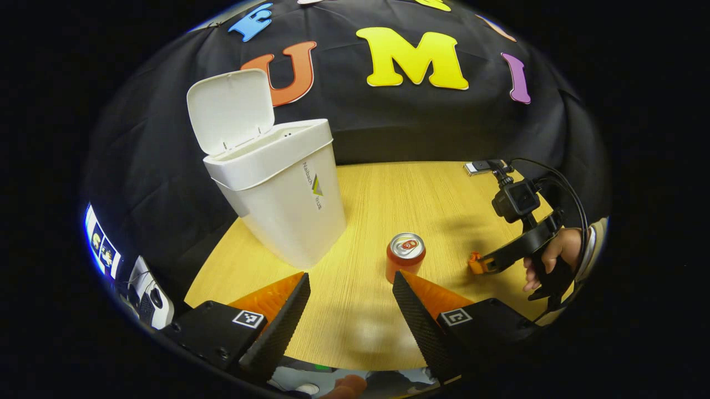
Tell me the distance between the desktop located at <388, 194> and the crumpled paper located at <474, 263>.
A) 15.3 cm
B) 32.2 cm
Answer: B
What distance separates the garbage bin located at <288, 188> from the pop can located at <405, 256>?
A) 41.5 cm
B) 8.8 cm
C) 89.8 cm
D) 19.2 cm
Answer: D
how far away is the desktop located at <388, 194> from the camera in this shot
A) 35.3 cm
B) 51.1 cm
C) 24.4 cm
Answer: B
